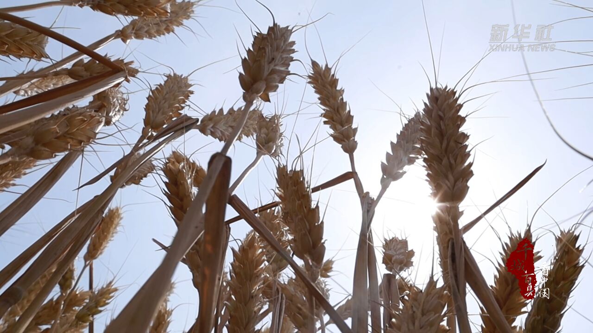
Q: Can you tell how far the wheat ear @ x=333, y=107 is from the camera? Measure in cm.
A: 37.0 centimeters from the camera.
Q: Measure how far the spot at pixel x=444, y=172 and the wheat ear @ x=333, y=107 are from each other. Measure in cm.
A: I get 14.8 centimeters.
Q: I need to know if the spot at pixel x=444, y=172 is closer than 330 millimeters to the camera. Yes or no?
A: Yes
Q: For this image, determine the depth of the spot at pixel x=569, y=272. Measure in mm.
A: 233 millimeters.
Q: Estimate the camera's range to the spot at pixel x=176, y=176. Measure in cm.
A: Maybe 26.0 centimeters.
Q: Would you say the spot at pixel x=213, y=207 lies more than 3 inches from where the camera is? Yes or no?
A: Yes
